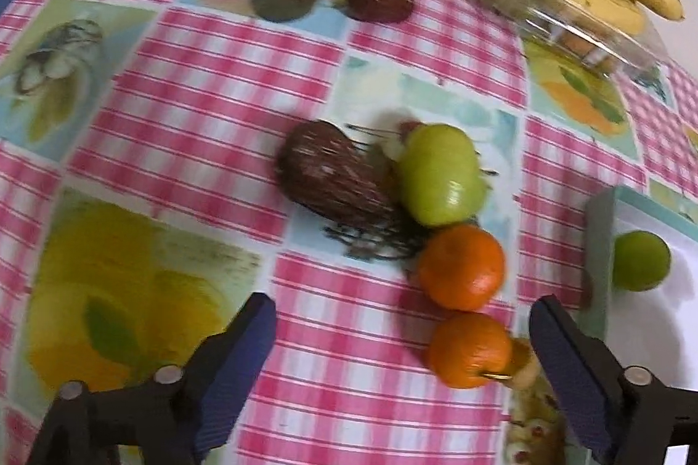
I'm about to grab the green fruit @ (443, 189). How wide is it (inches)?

Around 1.5 inches across.

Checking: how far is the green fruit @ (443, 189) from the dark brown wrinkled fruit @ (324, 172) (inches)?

~2.0 inches

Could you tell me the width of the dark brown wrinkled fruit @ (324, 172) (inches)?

Looks like 1.3 inches.

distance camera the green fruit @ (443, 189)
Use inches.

Maybe 6.4 inches.

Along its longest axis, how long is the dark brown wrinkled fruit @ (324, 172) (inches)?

Probably 2.1 inches.

